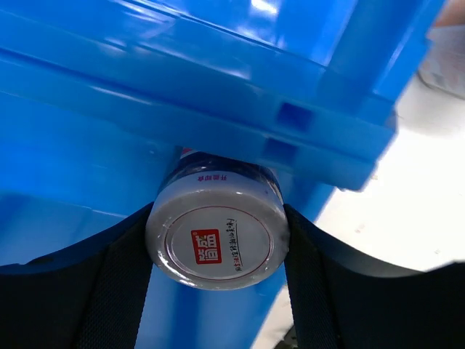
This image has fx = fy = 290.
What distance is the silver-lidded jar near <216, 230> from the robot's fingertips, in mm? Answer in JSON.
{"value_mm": 38}

